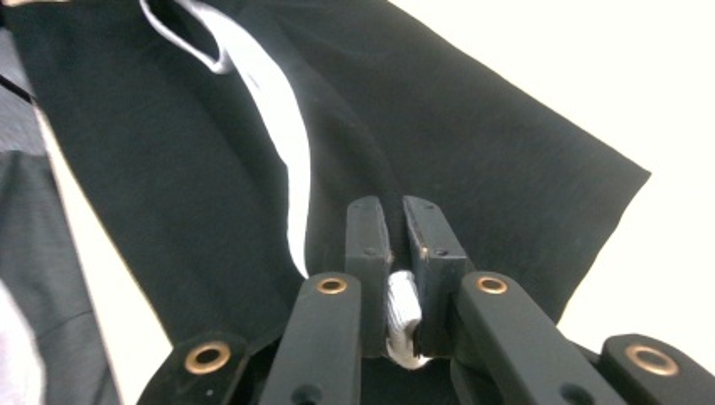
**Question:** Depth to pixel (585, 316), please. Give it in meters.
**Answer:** 0.159m

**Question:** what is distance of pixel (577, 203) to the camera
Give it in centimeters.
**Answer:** 18.9cm

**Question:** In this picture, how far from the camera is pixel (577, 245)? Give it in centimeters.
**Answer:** 17.7cm

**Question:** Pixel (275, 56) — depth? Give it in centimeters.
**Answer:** 24.6cm

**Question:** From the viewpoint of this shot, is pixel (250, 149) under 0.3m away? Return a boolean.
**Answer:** true

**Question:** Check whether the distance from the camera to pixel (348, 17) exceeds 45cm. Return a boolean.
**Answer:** false

